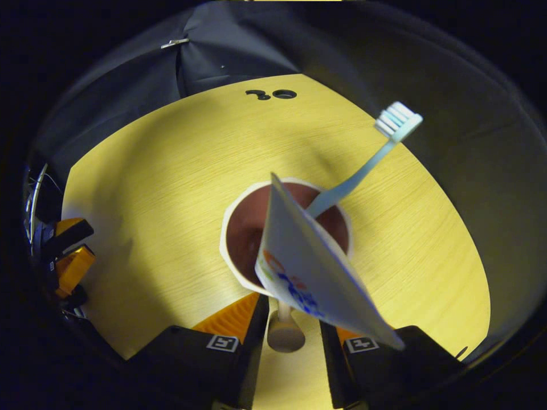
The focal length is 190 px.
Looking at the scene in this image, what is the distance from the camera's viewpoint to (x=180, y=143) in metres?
0.305

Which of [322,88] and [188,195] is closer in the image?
[188,195]

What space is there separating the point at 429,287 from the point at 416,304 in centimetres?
3.5

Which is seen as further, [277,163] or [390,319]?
[277,163]

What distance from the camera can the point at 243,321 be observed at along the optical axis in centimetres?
8.8

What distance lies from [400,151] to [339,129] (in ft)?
0.415

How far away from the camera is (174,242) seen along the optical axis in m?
0.216

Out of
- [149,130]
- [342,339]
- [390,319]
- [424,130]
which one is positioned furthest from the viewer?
[149,130]

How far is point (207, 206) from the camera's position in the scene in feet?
0.781

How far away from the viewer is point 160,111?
38.9cm

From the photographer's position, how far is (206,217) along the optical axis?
23.0 cm

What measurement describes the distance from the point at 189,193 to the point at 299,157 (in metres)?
0.176

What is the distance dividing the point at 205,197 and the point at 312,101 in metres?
0.321

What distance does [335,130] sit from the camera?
295 mm

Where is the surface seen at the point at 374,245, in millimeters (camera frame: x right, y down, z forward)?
(127, 58, 200)

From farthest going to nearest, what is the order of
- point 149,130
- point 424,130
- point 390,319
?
1. point 149,130
2. point 424,130
3. point 390,319

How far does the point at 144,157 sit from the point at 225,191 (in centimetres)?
23.4

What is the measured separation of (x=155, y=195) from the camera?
0.830ft

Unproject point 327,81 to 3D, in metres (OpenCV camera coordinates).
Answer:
(0.125, -0.359, 0.348)

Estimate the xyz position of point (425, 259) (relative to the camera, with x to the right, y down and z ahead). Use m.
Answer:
(0.215, 0.089, 0.183)

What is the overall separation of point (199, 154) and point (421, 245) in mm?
386

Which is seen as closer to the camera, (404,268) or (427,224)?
(404,268)

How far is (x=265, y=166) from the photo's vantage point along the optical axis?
0.263 meters
